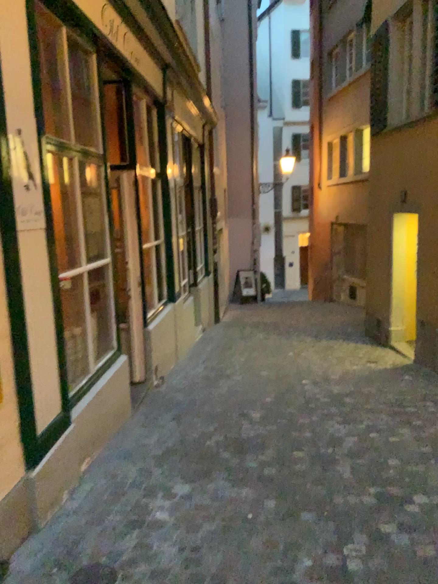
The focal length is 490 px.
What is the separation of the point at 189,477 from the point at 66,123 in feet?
7.09

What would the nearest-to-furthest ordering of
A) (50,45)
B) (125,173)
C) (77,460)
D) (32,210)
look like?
(32,210) → (50,45) → (77,460) → (125,173)

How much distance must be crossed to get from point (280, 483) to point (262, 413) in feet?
4.30

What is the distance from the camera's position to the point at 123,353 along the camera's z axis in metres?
4.57

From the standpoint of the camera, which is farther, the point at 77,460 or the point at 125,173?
the point at 125,173

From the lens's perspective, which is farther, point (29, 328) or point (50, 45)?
point (50, 45)

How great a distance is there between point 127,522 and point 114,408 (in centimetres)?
137

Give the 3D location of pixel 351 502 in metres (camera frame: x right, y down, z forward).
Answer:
(0.73, 1.18, 2.66)

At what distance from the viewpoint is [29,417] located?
226 cm

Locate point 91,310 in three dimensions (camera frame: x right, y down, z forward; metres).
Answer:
(-0.91, 0.18, 3.47)

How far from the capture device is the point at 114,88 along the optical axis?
448 centimetres

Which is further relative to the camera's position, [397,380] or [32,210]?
[397,380]

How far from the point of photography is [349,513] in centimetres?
255

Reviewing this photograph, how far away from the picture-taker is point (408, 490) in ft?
9.09

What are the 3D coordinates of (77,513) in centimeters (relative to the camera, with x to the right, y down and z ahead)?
(-71, 115, 246)

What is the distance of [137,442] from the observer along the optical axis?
11.4ft

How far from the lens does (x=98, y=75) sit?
3.72 meters

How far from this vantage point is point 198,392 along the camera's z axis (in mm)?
4742

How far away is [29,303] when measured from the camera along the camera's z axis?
2.30m

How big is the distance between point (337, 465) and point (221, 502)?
91 centimetres

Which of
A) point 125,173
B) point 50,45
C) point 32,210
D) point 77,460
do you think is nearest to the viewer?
point 32,210

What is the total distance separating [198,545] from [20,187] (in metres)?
1.81

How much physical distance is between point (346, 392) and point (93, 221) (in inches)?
113
